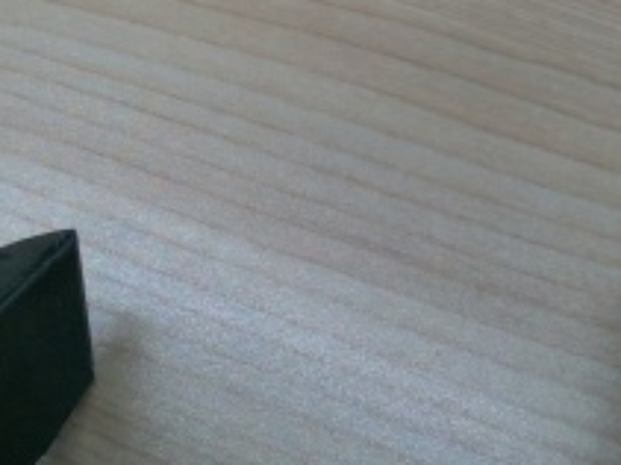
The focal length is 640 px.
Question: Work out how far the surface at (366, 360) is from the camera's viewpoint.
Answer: 103 mm.

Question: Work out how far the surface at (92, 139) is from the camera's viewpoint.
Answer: 122 mm.

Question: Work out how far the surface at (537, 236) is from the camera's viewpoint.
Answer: 111 mm.

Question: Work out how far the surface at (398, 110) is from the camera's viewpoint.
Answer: 122 mm.

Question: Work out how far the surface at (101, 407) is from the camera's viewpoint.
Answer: 102 mm.

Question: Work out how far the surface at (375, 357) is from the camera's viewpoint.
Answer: 103 mm.

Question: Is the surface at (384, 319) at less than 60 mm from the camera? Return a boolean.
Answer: False

